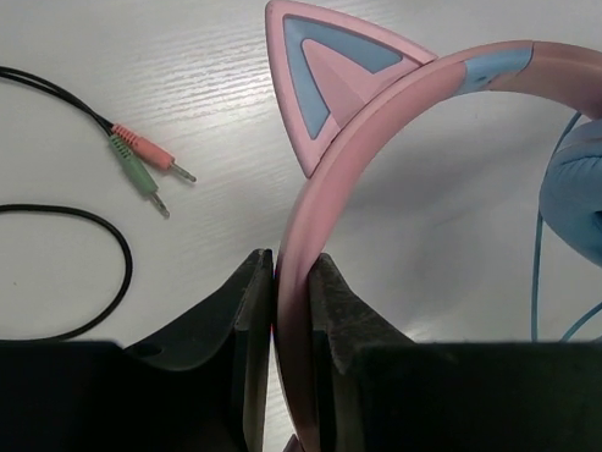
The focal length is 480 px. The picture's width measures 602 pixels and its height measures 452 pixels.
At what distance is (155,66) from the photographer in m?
0.239

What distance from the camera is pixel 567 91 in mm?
151

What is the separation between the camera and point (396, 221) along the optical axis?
0.272 m

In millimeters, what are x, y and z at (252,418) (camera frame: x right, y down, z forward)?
(-10, 38, 97)

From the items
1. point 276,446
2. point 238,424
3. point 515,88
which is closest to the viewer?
point 238,424

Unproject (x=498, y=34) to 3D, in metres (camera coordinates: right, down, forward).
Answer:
(0.123, -0.119, 0.289)

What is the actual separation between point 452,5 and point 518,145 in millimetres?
95

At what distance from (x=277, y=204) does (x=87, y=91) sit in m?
0.109

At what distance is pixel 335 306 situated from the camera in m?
0.098

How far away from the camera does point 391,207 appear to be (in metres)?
0.271

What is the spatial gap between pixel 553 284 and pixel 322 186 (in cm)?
23.2

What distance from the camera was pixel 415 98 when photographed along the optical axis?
137 mm

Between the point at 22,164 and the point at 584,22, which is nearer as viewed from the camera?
the point at 22,164

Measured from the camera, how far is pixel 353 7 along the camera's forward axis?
265mm

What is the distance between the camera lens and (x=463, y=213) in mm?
282

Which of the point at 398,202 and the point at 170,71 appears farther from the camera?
the point at 398,202

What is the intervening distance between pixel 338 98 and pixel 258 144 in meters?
0.121

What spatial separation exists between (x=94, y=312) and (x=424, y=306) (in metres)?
0.176

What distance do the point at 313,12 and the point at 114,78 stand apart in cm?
13.8

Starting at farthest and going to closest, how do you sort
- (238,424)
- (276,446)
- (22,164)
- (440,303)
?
(440,303) > (276,446) > (22,164) > (238,424)

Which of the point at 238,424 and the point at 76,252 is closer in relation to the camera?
the point at 238,424

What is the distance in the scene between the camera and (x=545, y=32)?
0.298m

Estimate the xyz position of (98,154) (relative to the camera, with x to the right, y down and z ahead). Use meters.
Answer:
(-0.099, -0.035, 0.232)
